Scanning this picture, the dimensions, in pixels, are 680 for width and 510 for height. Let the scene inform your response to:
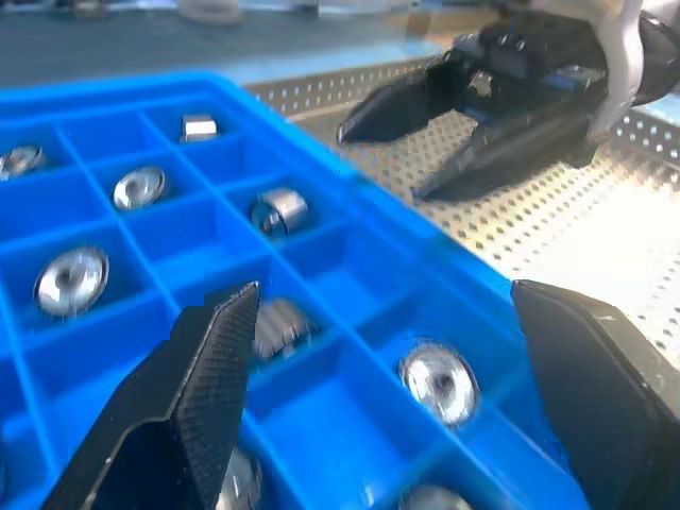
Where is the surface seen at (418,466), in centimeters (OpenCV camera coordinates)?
(2.7, 7.4, 14.5)

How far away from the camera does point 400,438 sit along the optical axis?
0.172 meters

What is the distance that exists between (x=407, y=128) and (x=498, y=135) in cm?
5.9

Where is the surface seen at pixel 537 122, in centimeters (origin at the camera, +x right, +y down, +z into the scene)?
(7.7, -5.3, 16.2)

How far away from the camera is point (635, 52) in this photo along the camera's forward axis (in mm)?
156

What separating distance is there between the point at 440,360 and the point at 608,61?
14.1 cm

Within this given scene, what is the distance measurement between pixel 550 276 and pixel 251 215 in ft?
0.681

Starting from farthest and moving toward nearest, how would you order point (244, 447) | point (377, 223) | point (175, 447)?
point (377, 223), point (244, 447), point (175, 447)

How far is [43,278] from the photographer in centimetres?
18.5

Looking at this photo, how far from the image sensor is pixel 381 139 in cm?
20.4

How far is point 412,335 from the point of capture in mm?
219

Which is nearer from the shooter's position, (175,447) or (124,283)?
(175,447)

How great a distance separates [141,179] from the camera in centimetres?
24.7

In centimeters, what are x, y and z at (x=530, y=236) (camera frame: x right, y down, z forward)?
(14.9, -1.7, 32.5)

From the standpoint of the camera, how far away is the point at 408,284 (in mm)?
220

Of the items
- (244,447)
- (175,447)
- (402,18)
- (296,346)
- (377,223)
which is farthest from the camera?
(402,18)

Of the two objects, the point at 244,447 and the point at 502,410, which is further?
the point at 502,410

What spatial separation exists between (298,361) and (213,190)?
120 mm

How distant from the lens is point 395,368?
7.85 inches

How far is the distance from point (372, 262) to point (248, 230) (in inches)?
2.80

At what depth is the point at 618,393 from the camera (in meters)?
0.067

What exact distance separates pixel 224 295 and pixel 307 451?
0.354 feet

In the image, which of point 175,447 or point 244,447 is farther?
point 244,447
